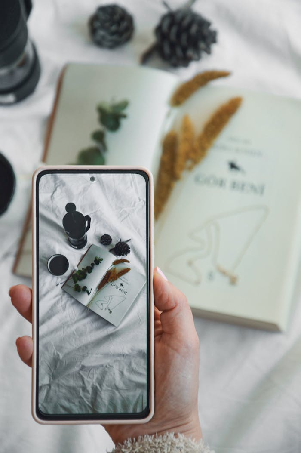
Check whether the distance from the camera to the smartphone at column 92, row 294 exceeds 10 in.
yes
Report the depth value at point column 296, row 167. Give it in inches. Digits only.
22.8
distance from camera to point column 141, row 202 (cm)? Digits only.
46.8
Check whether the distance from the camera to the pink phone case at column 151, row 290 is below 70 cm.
yes
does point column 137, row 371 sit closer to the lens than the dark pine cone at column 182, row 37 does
yes
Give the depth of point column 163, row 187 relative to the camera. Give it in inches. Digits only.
22.6
